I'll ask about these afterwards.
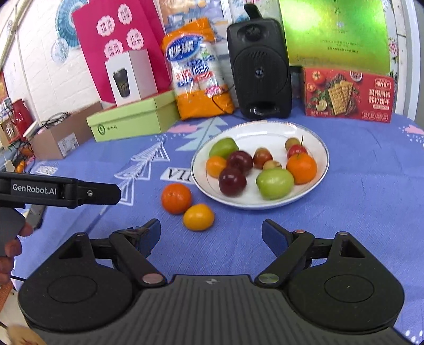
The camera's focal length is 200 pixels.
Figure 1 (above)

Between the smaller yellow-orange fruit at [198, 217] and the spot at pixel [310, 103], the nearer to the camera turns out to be the smaller yellow-orange fruit at [198, 217].
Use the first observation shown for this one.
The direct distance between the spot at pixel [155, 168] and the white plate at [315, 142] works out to 10.7 in.
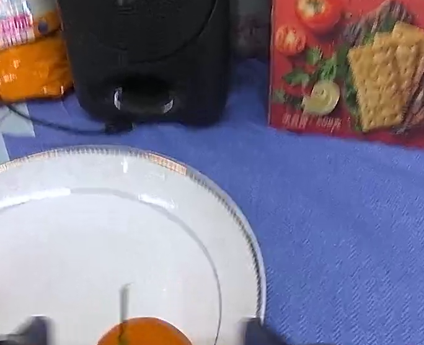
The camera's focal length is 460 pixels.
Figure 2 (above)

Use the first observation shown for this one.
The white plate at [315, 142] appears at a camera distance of 10.6 in.
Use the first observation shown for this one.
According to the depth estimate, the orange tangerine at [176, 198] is 9.3 in from the camera.
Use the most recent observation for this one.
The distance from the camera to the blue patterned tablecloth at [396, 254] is 9.1 in.
